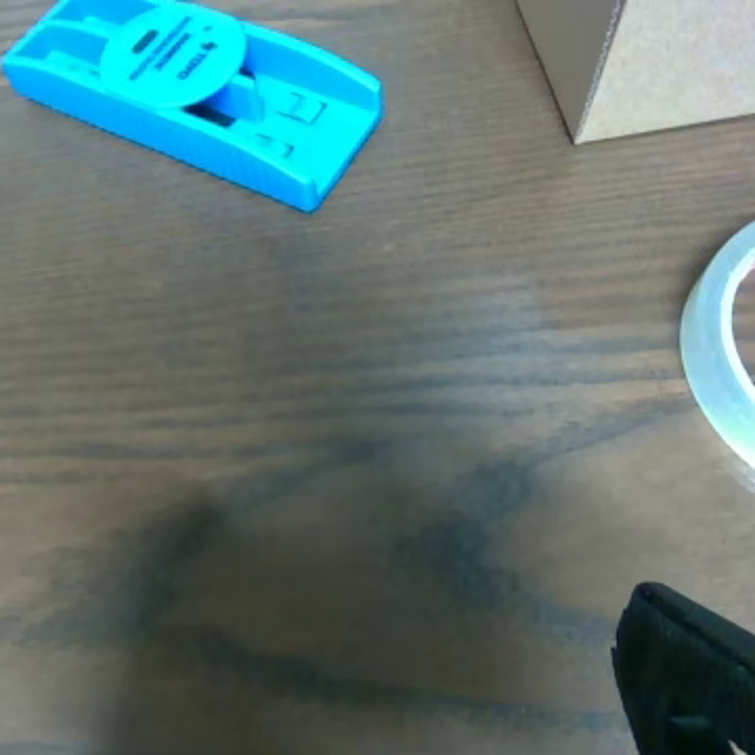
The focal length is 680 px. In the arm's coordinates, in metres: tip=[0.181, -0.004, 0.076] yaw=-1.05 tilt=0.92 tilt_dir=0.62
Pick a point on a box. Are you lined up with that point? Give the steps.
Box: at (659, 63)
Going straight down, the gripper lands at: (332, 662)
Error right in the image: about 0.107 m
Error up in the image: about 0.172 m
Image right, in the arm's axes = (cos(yaw), sin(yaw)) = (cos(-1.05), sin(-1.05)) = (0.498, -0.867)
Image up, in the arm's axes = (-sin(yaw), cos(yaw)) = (0.867, 0.498)
Move = error right * image right + error up * image up = 0.107 * (0.498, -0.867) + 0.172 * (0.867, 0.498) = (0.202, -0.007) m
Goal = tip + move = (0.181, -0.004) + (0.202, -0.007) = (0.383, -0.011) m
Distance to move = sqrt(0.202^2 + (-0.007)^2) = 0.202 m
Lined up (within 0.02 m)? 0.202 >= 0.02, so no
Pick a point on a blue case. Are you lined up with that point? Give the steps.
Blue case: at (179, 76)
Going straight down, the gripper lands at: (332, 662)
Error right in the image: about -0.049 m
Error up in the image: about 0.186 m
Image right, in the arm's axes = (cos(yaw), sin(yaw)) = (cos(-1.05), sin(-1.05)) = (0.498, -0.867)
Image up, in the arm's axes = (-sin(yaw), cos(yaw)) = (0.867, 0.498)
Move = error right * image right + error up * image up = -0.049 * (0.498, -0.867) + 0.186 * (0.867, 0.498) = (0.137, 0.135) m
Goal = tip + move = (0.181, -0.004) + (0.137, 0.135) = (0.318, 0.131) m
Distance to move = sqrt(0.137^2 + 0.135^2) = 0.192 m
Lined up (within 0.02 m)? 0.192 >= 0.02, so no
